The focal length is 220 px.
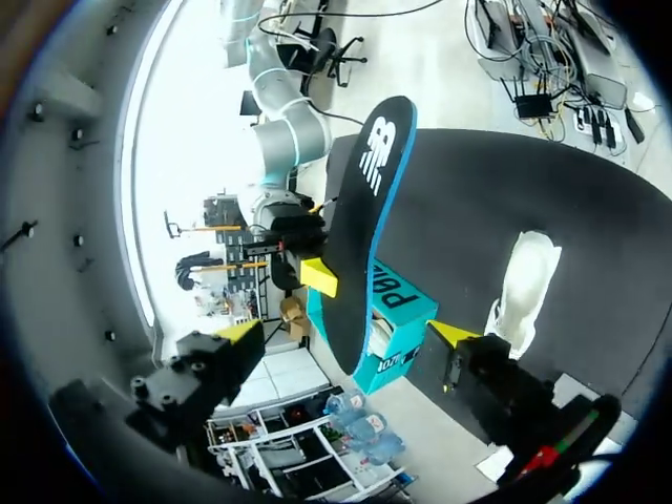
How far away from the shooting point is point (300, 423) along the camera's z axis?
6.914ft

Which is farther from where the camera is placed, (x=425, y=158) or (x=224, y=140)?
(x=224, y=140)

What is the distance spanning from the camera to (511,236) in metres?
0.333

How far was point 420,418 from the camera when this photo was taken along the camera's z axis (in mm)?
1398

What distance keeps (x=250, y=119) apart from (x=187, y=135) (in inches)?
34.60

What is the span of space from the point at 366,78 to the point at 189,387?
2314 millimetres

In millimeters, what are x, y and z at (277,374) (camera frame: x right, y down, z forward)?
(-898, 1820, 2710)

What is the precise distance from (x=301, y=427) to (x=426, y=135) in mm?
2905

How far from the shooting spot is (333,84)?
2.126 meters

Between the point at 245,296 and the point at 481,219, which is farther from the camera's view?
the point at 245,296

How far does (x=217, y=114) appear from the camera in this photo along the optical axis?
7.039 feet

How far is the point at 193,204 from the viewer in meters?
2.441

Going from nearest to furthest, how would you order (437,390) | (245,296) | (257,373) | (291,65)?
(437,390) < (291,65) < (257,373) < (245,296)

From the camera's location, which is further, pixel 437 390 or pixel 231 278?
pixel 231 278

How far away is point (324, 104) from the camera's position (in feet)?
7.662

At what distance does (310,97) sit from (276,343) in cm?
388.7

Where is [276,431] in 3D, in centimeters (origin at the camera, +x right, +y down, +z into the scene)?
(-81.6, 235.4, 201.6)

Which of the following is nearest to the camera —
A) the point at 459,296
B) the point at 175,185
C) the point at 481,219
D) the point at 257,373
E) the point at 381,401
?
the point at 481,219

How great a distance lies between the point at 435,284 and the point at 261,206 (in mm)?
427

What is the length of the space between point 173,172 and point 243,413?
10.628ft

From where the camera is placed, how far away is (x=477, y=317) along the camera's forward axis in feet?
1.325

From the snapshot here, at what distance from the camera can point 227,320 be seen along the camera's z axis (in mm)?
3255

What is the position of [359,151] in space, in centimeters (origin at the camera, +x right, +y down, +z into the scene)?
(1.5, -7.6, 16.3)
